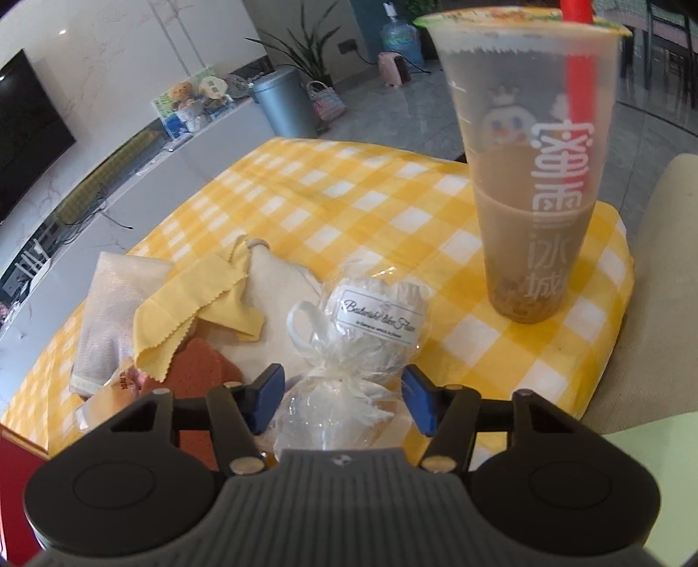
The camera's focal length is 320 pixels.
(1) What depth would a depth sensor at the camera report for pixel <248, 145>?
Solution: roughly 156 cm
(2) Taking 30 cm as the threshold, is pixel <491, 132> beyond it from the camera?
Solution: no
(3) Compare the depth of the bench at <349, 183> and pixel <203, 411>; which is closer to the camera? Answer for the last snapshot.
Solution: pixel <203, 411>
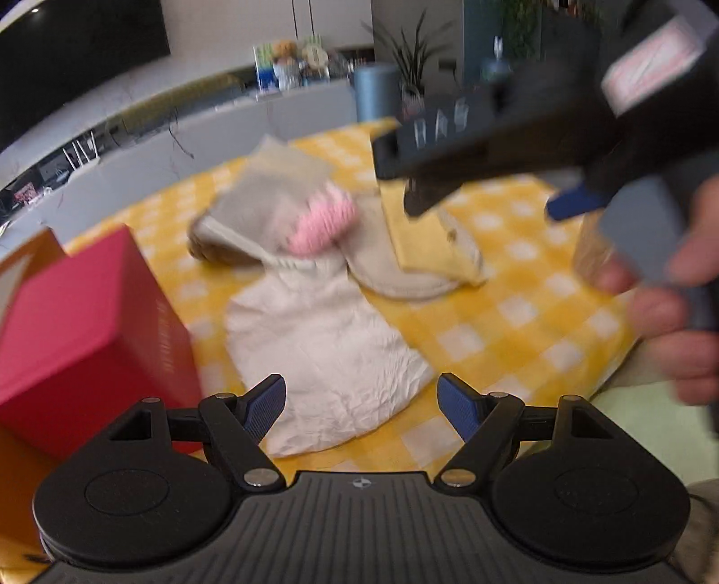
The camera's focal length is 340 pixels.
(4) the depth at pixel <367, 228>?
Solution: roughly 32 cm
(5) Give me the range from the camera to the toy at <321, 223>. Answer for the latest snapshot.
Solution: roughly 28 cm
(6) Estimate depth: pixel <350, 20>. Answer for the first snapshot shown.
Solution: roughly 172 cm
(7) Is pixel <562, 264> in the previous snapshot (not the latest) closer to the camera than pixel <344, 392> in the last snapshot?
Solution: yes
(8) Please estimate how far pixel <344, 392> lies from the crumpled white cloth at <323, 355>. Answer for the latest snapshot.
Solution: roughly 3 cm
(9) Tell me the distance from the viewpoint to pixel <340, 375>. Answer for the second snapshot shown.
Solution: roughly 22 cm
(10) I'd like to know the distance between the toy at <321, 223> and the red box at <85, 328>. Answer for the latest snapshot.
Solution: roughly 20 cm
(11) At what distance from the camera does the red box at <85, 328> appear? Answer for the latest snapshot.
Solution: roughly 12 cm
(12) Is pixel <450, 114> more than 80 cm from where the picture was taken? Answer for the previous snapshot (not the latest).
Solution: yes
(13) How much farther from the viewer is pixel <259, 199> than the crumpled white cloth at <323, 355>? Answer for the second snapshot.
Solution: roughly 7 cm
